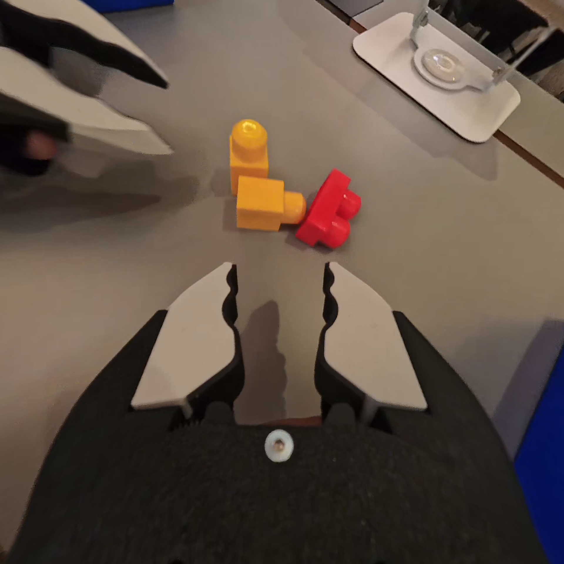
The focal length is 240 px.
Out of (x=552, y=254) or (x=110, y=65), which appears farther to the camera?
(x=552, y=254)

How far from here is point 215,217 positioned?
0.214 metres

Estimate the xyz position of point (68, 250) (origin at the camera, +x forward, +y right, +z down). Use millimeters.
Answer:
(185, -167, -25)

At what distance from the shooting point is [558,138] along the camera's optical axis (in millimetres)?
336

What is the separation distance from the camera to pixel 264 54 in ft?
0.964

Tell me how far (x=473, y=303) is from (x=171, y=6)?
488mm

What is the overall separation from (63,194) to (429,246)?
0.339 meters

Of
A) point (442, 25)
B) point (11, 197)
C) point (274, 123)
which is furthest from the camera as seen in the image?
point (442, 25)

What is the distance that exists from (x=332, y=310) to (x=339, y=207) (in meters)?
0.144

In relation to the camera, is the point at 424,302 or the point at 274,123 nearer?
the point at 424,302

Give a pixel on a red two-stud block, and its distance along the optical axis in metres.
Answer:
(329, 211), 0.197 metres

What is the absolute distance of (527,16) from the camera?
1.002m

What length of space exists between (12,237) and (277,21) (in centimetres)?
39.8

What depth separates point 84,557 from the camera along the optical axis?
0.036 metres

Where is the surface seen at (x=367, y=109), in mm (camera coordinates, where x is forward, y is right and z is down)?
(293, 106, -214)

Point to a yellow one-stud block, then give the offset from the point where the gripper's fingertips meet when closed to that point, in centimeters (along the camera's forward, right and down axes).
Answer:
(248, 154), offset (3.9, -2.5, -8.9)

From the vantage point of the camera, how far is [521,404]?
0.203 meters

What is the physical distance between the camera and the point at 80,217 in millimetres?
194

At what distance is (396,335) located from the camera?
80mm
